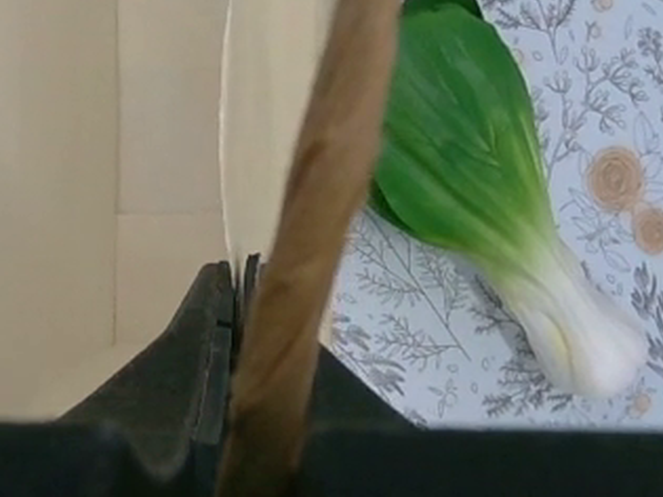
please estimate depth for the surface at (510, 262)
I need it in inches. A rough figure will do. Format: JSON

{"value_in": 17}

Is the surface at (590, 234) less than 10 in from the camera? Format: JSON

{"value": false}

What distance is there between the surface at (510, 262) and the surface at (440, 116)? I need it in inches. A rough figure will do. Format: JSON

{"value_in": 3}

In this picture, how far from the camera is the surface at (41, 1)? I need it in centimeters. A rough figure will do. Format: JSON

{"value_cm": 28}

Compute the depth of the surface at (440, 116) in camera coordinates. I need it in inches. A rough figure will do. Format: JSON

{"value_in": 16}

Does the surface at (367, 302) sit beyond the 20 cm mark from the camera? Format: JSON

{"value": true}

